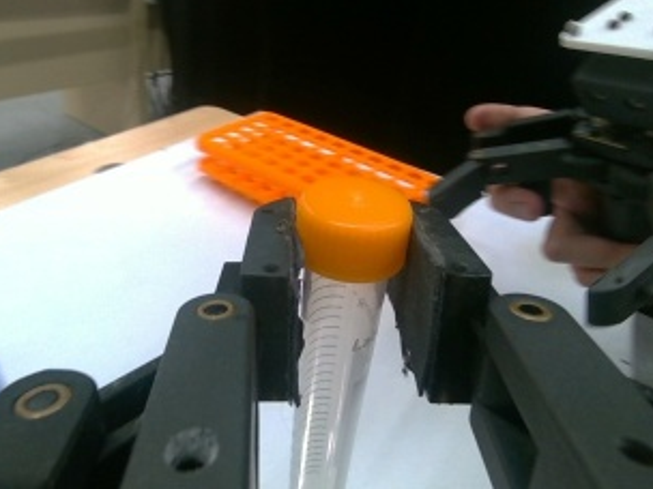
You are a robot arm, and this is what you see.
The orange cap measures 0.9 inches across.
